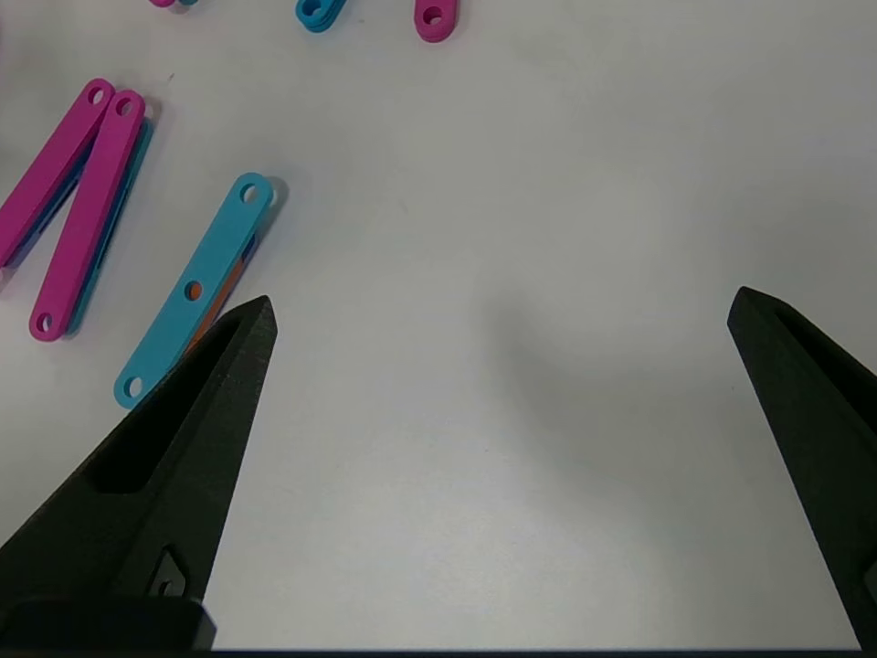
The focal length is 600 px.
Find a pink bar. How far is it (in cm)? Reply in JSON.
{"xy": [121, 124], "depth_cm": 28.8}
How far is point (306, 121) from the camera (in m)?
0.277
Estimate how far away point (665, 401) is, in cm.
21.7
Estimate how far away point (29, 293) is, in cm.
30.2
